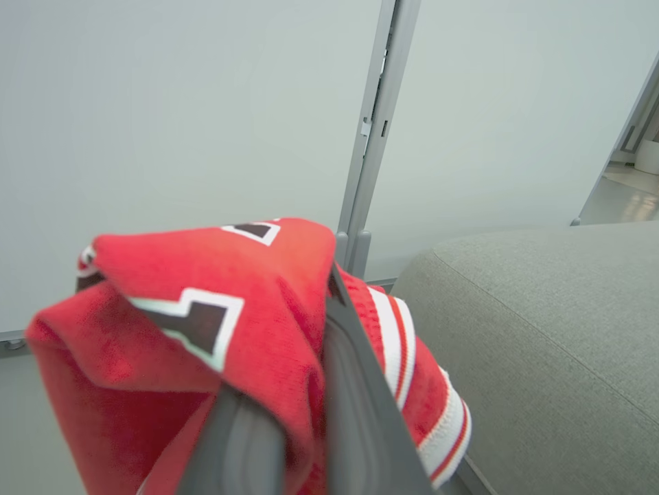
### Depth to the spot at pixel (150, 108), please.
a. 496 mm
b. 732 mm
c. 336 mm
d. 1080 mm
a

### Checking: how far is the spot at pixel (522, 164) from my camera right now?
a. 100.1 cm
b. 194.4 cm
a

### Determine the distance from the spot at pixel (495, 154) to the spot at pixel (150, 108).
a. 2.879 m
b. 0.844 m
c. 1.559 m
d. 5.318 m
b

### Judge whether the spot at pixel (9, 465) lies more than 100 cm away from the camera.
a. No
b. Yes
a

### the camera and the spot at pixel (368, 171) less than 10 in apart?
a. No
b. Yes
a

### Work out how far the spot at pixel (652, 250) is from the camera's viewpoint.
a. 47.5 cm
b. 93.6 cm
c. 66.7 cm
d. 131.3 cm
c

